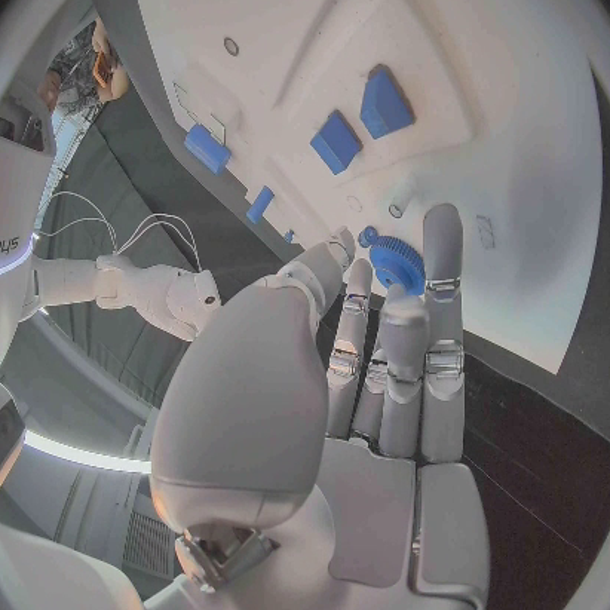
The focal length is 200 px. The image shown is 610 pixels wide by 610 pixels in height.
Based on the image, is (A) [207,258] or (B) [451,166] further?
(A) [207,258]

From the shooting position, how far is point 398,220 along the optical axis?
0.441 feet

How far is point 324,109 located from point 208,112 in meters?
0.124

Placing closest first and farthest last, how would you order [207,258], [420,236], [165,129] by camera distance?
[420,236] < [165,129] < [207,258]

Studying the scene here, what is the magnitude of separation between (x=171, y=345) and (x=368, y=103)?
5.116ft

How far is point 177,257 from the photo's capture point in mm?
1194

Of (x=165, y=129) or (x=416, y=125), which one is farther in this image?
(x=165, y=129)

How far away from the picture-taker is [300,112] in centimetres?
10.8

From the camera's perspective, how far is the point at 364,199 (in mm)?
148

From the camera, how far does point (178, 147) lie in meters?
0.468

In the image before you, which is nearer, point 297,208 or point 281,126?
point 281,126

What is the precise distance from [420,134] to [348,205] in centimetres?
10.6

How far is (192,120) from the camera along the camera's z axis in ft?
0.741

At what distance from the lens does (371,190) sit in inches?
5.22

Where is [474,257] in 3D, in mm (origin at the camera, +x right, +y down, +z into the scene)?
(107, -26, 99)

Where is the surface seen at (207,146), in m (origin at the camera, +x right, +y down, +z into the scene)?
(-0.132, -0.173, 0.223)

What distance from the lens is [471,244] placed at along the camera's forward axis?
95 millimetres

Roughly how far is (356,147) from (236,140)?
179 millimetres

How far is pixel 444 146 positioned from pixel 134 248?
1.445 metres

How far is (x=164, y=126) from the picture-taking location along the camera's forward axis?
37.0 cm

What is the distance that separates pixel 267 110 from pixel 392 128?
0.358 ft

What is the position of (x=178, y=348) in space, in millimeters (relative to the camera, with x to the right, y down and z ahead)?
(-906, 237, 1264)

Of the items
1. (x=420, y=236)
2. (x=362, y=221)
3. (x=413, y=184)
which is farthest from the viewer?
(x=362, y=221)
